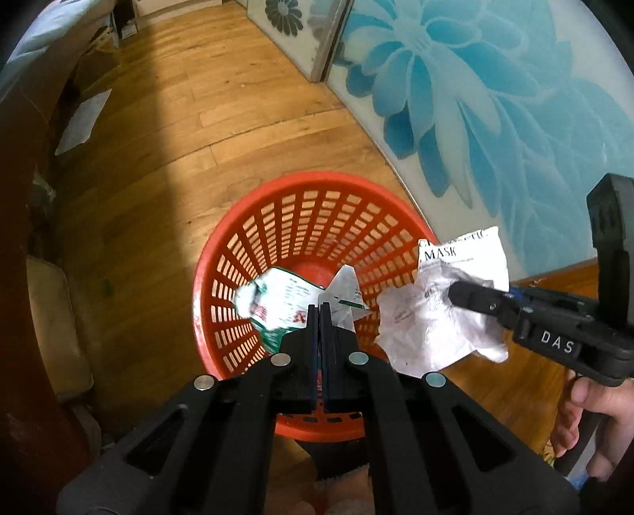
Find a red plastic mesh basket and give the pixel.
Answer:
(301,206)

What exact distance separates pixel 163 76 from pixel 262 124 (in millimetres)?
467

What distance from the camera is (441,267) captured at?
147 mm

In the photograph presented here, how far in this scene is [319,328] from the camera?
0.341 ft

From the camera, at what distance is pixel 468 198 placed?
402 mm

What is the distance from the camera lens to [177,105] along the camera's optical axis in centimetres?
50.9

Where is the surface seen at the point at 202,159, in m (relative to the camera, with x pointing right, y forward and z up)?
(-0.258, 0.483, 0.213)

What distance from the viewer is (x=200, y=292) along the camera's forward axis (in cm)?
18.9

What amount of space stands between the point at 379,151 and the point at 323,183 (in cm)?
42.0

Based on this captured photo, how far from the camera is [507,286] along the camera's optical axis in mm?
130

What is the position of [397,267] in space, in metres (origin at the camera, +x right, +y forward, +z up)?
(0.108, 0.310, -0.019)

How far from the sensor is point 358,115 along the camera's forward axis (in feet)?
1.892

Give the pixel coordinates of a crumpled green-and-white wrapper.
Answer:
(274, 305)

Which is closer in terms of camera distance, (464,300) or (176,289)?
(464,300)

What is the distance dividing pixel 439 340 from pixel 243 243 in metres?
0.210

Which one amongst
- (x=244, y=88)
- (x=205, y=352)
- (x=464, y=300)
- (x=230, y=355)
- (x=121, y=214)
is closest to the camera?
(x=464, y=300)

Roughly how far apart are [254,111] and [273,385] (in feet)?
2.116

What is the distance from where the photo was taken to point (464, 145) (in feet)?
1.160

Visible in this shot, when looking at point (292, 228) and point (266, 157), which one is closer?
point (292, 228)
